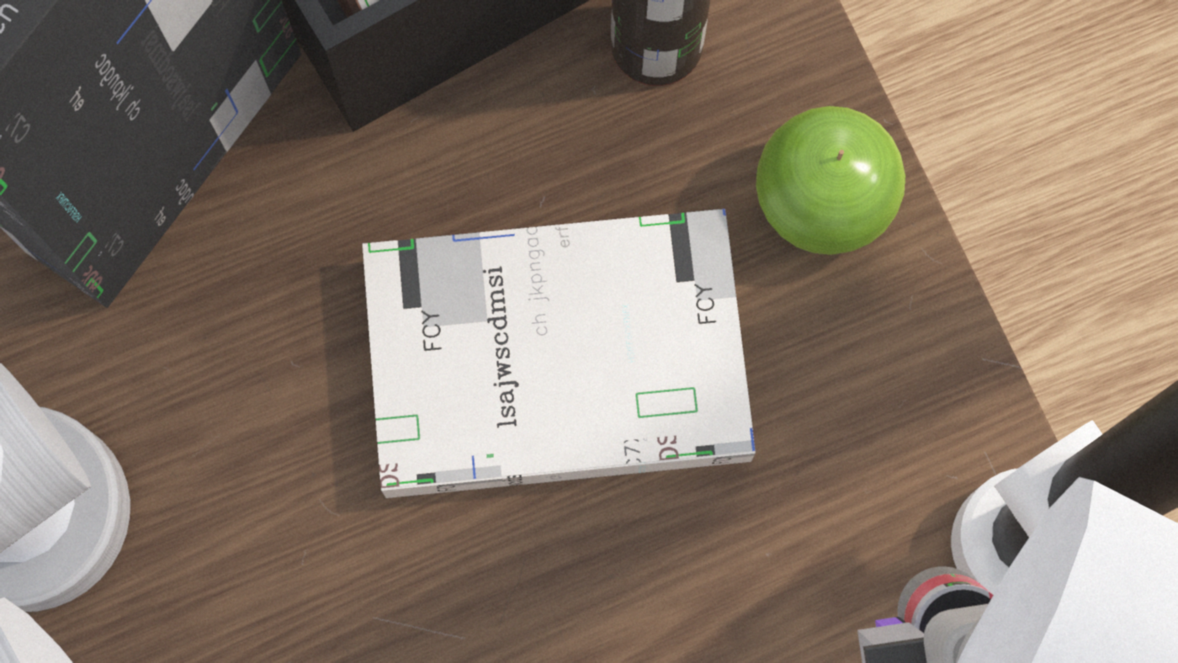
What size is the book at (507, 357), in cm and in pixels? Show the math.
Physical span ≈ 19.8 cm
Edge pixels: (372, 371), (739, 334)
Apparent span = √((739 - 372)² + (371 - 334)²) = 369 px
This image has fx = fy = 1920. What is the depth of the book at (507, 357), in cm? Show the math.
Distance = focal length · physical span / apparent span = 1920 · 19.8 / 369 = 103.0 cm
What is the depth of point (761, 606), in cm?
102.2
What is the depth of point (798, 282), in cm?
106.5
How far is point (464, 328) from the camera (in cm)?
103.1
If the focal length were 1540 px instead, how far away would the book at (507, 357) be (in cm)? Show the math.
Distance = focal length · physical span / apparent span = 1540 · 19.8 / 369 = 82.6 cm
